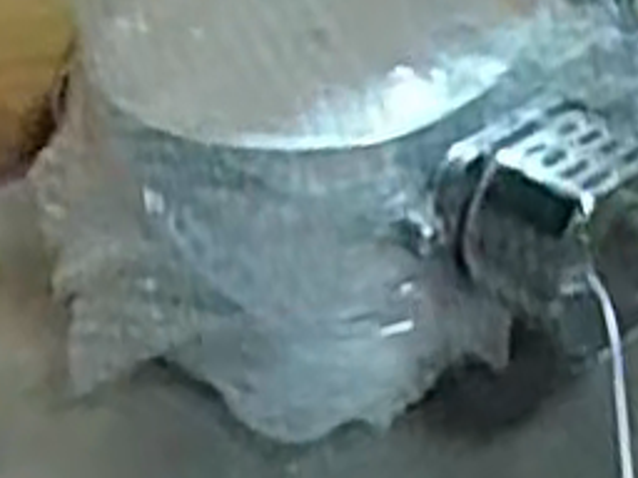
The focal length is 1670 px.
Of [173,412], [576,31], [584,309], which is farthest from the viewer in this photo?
[173,412]

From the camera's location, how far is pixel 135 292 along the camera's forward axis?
472mm

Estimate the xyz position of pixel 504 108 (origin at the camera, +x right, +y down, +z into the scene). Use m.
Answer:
(0.047, -0.034, 0.426)

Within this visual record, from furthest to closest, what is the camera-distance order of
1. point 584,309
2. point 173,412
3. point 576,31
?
1. point 173,412
2. point 576,31
3. point 584,309

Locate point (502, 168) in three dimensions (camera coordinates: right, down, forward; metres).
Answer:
(0.044, -0.017, 0.403)

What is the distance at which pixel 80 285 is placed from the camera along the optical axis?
1.611 ft

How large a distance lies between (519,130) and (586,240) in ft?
0.125

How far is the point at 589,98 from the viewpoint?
433 mm

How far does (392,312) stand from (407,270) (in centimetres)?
2.0

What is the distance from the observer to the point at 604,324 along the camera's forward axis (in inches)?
15.72

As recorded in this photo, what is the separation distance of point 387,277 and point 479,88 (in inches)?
2.19

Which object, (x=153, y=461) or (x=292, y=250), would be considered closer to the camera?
(x=292, y=250)

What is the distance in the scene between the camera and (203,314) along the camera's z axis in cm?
46.3

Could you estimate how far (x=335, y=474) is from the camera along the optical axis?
0.460 meters

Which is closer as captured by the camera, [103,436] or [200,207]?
[200,207]

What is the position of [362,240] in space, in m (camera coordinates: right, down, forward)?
(0.011, 0.000, 0.429)

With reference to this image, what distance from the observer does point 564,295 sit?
0.397 metres

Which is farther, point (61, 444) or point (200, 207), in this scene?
point (61, 444)

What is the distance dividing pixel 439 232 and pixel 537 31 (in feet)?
0.222

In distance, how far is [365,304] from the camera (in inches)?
17.73

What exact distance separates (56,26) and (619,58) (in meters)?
0.217

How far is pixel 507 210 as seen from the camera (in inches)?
15.88
